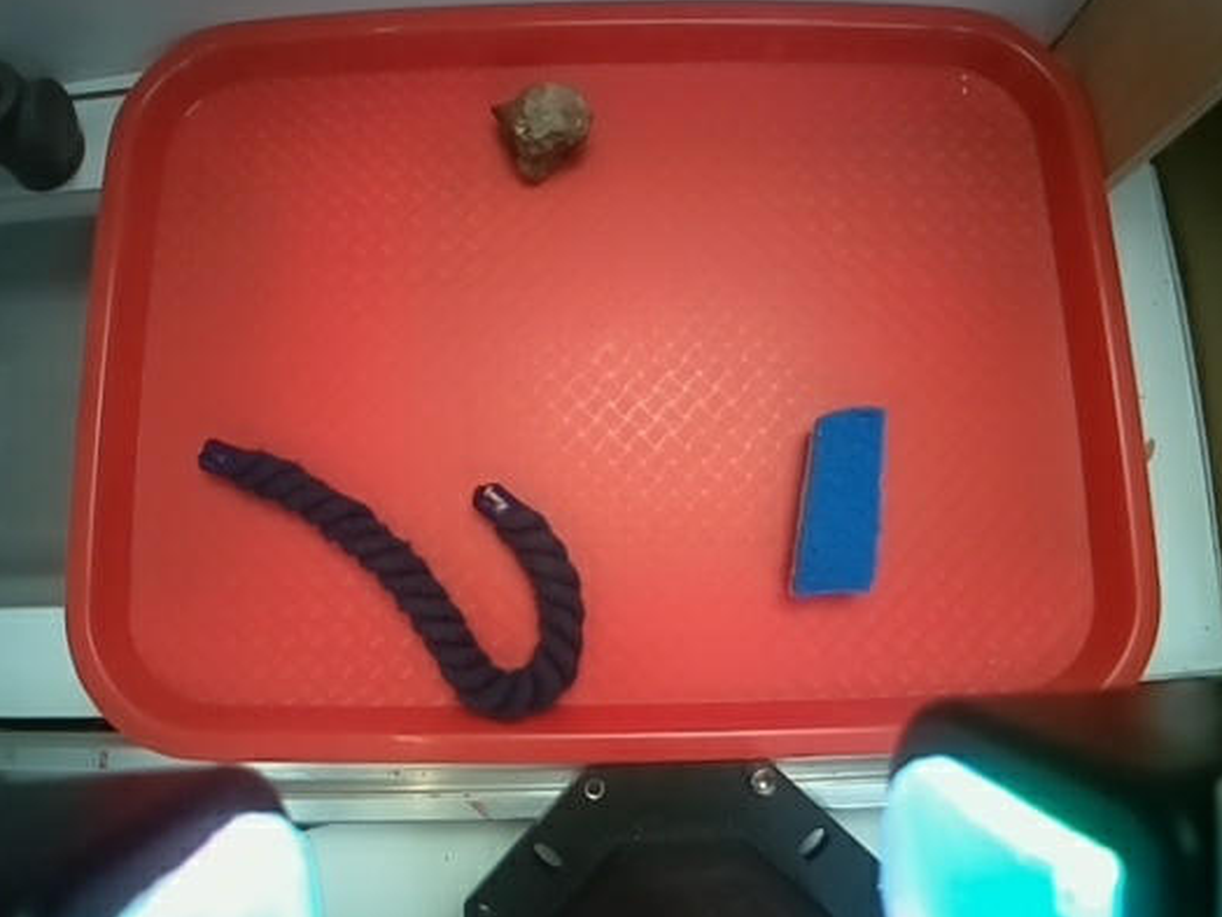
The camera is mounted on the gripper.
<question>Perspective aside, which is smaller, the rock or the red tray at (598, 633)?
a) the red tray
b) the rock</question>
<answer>b</answer>
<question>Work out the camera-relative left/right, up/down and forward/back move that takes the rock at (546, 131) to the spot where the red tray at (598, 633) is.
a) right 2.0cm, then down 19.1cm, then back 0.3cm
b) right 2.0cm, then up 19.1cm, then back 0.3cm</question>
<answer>a</answer>
